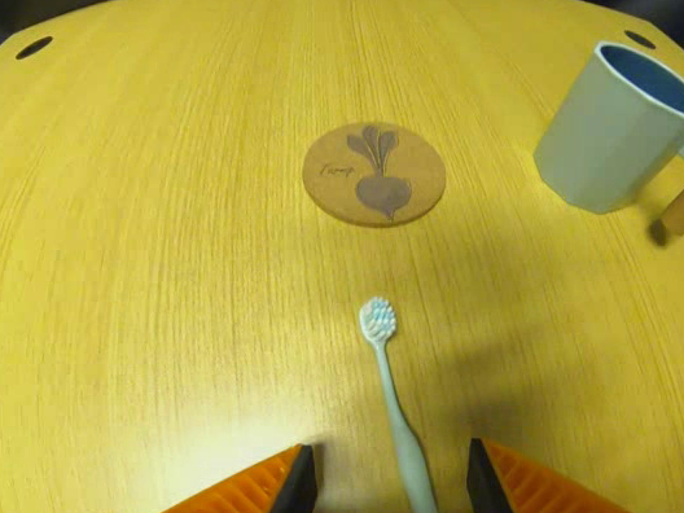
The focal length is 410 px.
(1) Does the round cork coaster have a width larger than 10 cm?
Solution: No
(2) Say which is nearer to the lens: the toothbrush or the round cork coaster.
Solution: toothbrush
